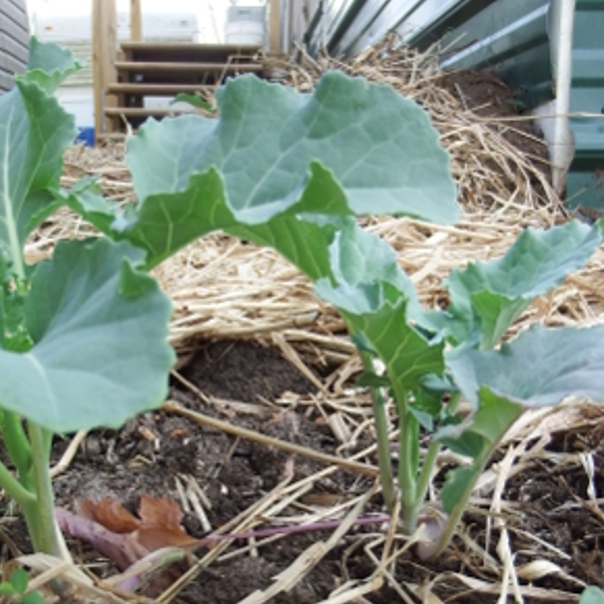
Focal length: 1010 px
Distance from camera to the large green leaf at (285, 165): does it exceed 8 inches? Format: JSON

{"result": true}

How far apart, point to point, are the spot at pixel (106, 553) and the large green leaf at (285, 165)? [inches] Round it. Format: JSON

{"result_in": 9}

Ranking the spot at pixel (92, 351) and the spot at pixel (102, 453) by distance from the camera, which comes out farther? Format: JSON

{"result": "spot at pixel (102, 453)"}

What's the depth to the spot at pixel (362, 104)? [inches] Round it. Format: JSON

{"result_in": 16}

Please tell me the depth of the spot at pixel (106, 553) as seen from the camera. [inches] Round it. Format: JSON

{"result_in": 20}

